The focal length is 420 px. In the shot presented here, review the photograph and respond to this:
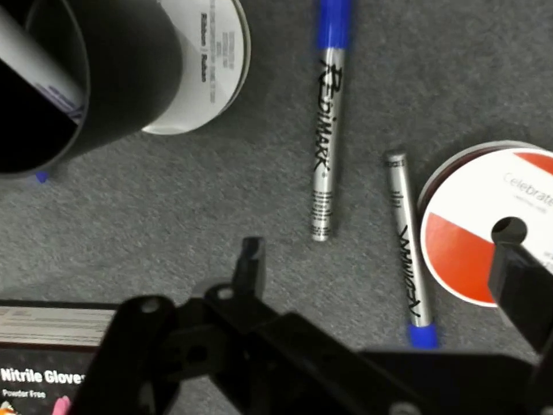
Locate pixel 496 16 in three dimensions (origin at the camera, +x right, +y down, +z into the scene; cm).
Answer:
(12.4, -10.8, 23.2)

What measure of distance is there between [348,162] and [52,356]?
0.757ft

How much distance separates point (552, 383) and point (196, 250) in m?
0.257

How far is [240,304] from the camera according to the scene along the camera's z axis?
0.111 metres

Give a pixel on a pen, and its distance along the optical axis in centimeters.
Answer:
[15, 57], 17.0 centimeters

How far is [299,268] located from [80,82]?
17.8 cm

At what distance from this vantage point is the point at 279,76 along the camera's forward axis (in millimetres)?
259

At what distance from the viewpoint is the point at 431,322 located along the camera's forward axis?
0.290 meters

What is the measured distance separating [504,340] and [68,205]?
33.0 centimetres

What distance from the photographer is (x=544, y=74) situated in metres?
0.239

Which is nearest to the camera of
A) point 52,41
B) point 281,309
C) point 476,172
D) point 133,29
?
point 133,29

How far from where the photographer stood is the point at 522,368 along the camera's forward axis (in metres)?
0.088

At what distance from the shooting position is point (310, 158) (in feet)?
0.893

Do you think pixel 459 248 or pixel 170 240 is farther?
pixel 170 240

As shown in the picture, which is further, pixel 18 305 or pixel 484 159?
pixel 18 305

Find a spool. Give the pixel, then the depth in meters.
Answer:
(216, 63), 0.238 meters

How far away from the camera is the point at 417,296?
0.926ft

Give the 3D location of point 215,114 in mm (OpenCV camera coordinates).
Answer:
(-35, -54, 248)

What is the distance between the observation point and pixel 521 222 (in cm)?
24.6
